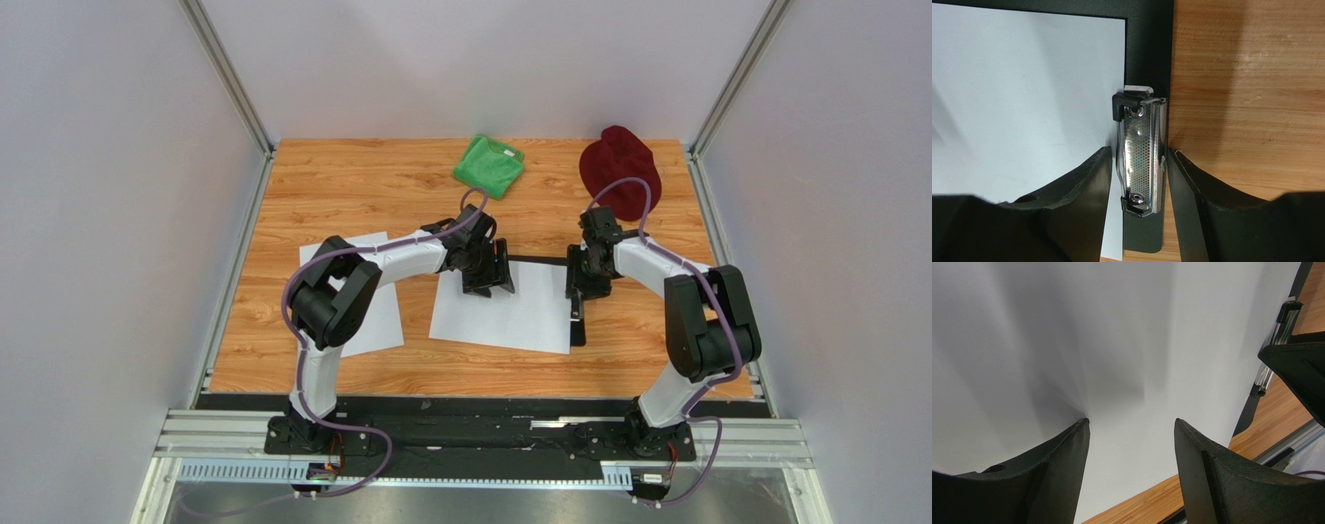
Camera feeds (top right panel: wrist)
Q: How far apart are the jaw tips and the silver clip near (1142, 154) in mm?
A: I estimate 5 mm.
